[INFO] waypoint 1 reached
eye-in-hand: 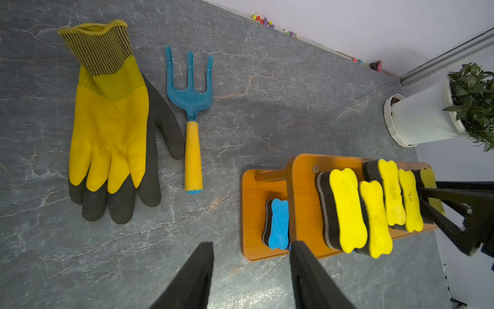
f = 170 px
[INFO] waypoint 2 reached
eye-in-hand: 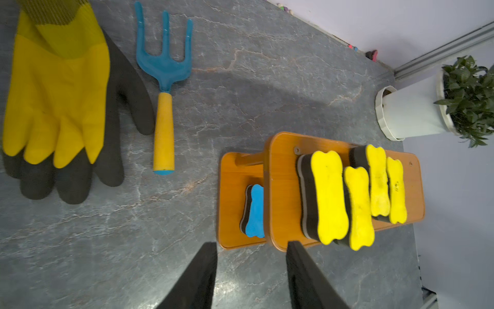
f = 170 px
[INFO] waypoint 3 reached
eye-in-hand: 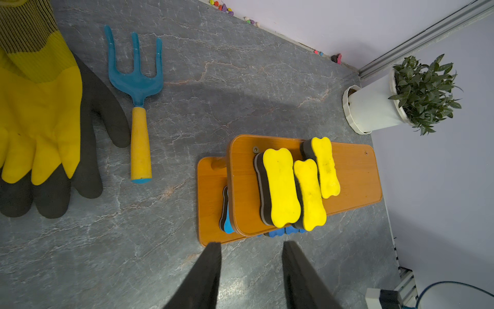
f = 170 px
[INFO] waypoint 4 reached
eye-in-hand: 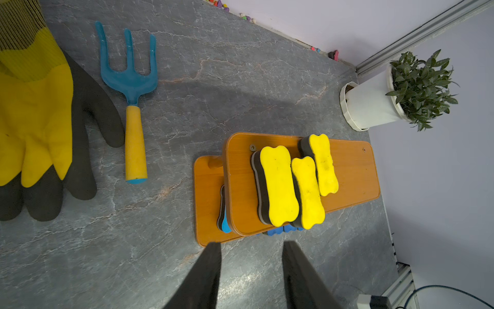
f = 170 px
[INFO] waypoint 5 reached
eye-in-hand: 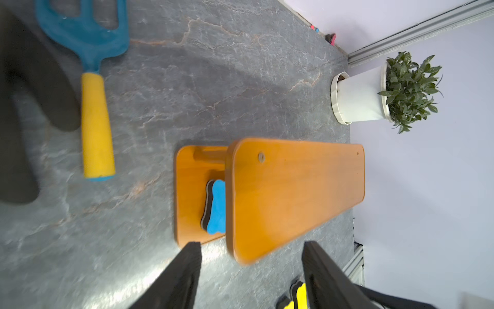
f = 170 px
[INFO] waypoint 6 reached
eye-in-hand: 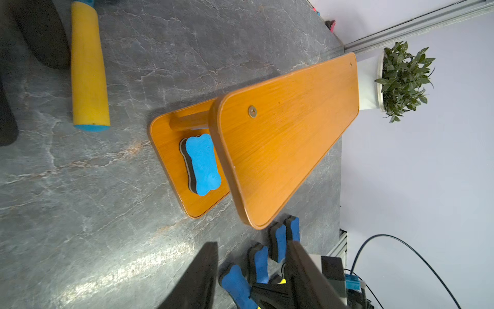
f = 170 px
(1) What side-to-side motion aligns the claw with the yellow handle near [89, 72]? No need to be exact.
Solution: left by 5 in
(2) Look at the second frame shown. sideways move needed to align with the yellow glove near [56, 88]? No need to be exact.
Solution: left by 8 in
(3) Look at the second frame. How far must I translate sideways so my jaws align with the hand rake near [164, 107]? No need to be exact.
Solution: left by 4 in
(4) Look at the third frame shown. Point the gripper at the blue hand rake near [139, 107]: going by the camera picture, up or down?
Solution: up
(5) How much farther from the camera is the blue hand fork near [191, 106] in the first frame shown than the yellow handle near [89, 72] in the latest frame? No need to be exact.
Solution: 5 in
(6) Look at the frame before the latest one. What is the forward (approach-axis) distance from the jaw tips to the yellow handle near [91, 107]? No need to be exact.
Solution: 4 in
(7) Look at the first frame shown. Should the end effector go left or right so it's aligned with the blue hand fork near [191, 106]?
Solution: left
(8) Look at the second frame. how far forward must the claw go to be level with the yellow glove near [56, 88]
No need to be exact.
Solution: 5 in
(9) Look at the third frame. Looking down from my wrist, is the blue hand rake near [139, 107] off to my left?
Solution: yes
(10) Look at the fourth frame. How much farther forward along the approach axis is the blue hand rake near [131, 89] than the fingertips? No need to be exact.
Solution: 8 in
